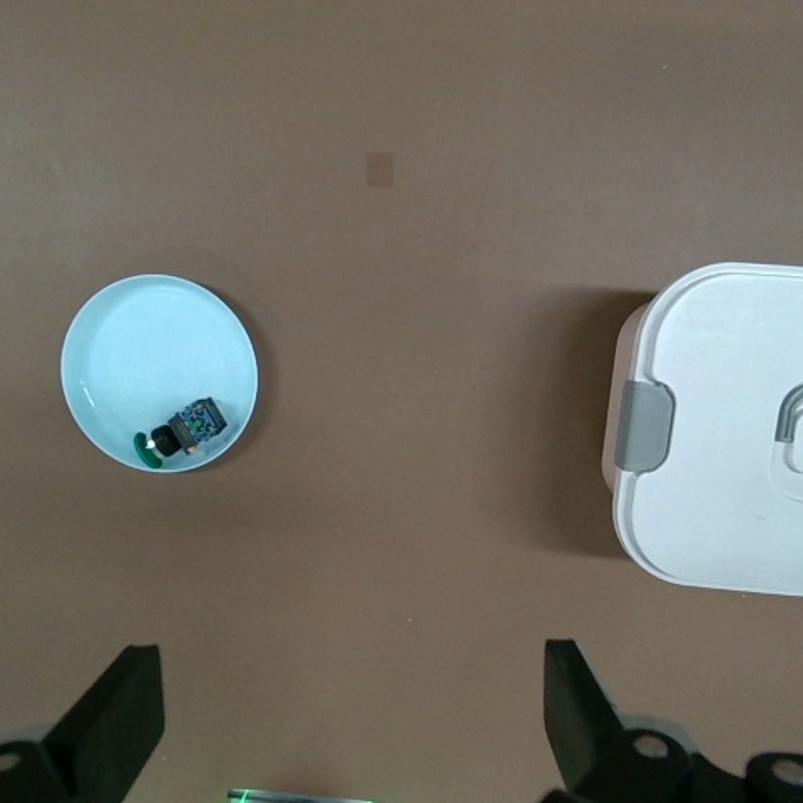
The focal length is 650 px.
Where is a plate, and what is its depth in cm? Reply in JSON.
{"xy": [153, 343], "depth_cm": 61.0}
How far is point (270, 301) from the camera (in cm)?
60.5
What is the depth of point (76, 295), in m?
0.608
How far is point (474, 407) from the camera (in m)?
0.615
